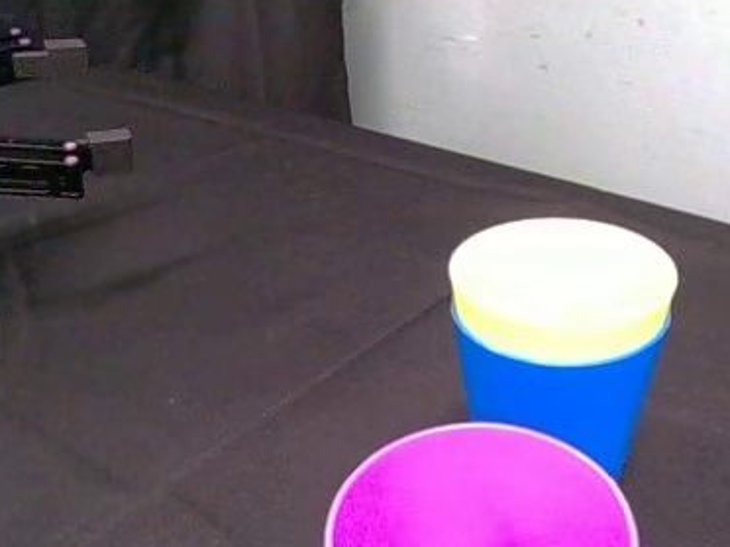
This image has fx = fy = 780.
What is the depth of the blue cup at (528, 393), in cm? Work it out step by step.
True span ~ 5.1 cm
Opposite edges: (465, 390), (643, 400)
Span in the image = sqrt((643 - 465)**2 + (400 - 390)**2) = 178 px
Distance = focal length * true span / span in the image = 780 * 5.1 / 178 = 22.3 cm
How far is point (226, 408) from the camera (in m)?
0.321
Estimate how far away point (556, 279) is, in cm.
21.3
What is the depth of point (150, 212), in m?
0.487
